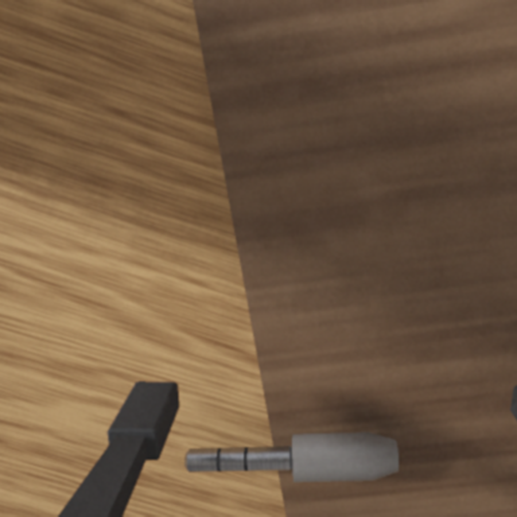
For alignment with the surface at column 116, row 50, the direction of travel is left.
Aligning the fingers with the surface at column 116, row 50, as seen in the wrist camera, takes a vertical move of 7.5 cm up.
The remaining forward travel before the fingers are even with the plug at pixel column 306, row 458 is 1.5 cm.
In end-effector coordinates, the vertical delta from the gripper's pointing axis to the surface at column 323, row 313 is 0.9 cm up.
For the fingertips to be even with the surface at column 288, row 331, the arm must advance 2.6 cm.
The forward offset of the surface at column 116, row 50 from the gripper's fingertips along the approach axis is 2.6 cm.
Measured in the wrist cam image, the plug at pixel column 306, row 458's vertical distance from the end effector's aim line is 2.8 cm down.
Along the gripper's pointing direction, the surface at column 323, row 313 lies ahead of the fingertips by 2.6 cm.
